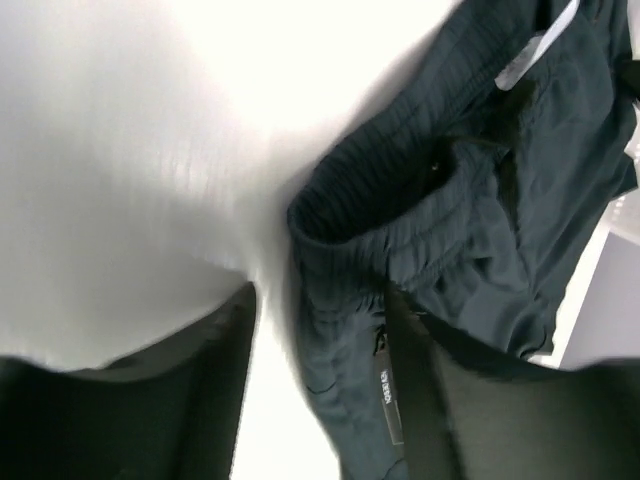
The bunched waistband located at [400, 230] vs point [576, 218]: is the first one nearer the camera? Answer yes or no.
Yes.
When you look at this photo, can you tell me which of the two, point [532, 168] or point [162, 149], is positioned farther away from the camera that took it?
Point [532, 168].
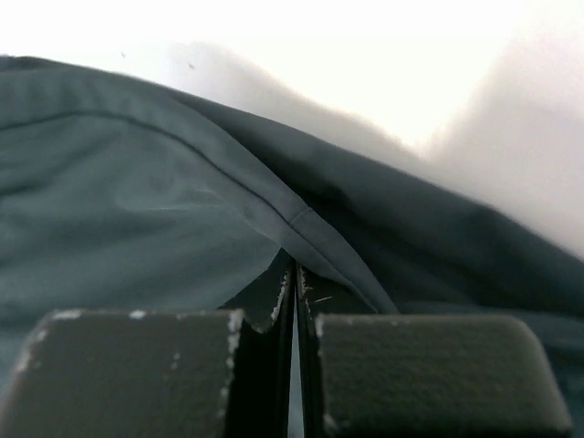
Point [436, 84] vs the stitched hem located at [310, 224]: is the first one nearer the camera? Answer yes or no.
Yes.
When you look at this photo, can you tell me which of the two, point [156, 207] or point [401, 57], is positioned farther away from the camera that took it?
Point [156, 207].
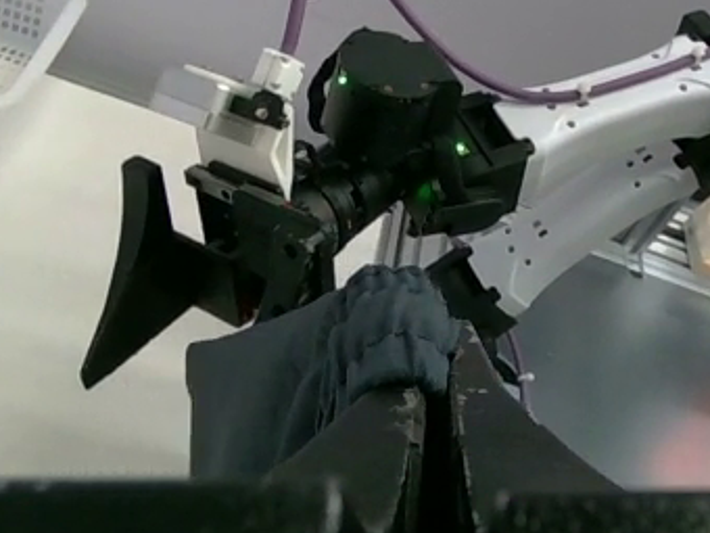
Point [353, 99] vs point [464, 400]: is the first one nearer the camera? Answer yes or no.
No.
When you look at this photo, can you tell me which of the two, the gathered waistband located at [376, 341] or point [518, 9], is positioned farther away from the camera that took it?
Point [518, 9].
